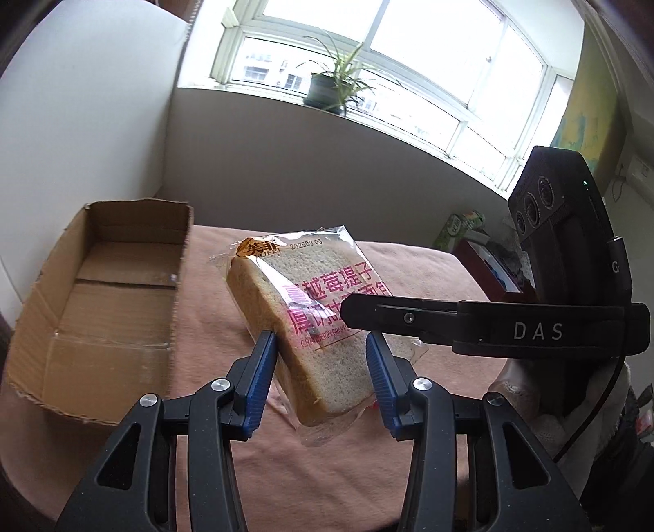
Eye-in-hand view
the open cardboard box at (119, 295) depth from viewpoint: 21.6 cm
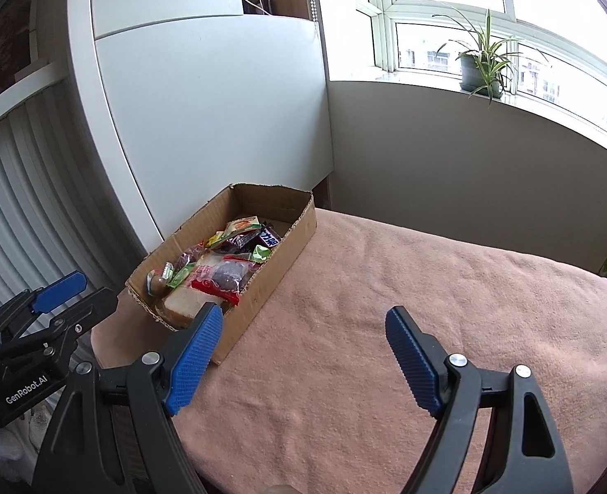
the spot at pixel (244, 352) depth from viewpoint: 26.1 cm
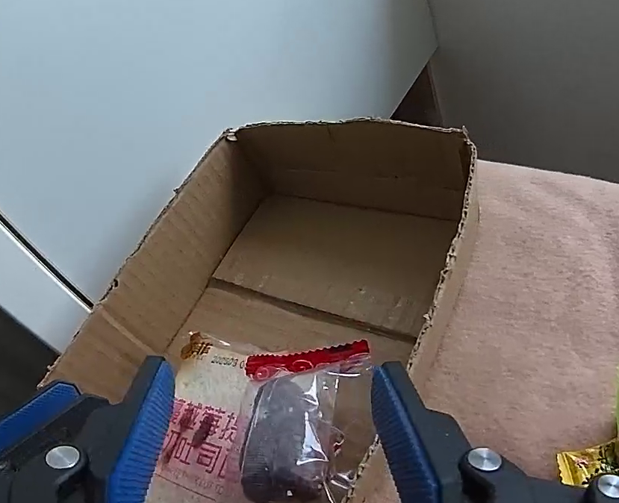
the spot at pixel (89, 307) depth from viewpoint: 29.5 cm
